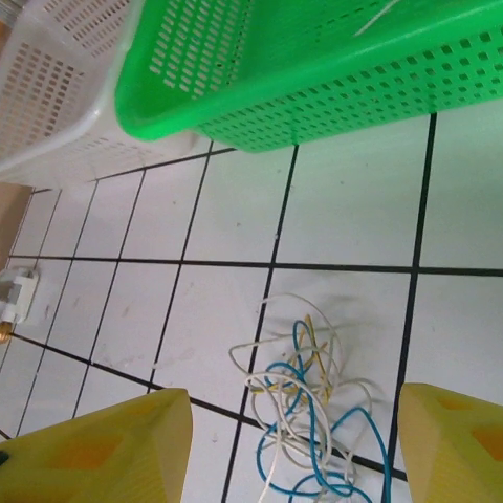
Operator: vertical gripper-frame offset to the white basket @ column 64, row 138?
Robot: 0.6in up
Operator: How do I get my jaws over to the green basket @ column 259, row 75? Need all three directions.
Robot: 0.5in left, then 2.4in up, then 5.3in forward
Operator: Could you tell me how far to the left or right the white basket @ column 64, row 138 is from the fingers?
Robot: 6.4in left
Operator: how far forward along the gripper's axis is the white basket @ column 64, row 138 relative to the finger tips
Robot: 9.4in
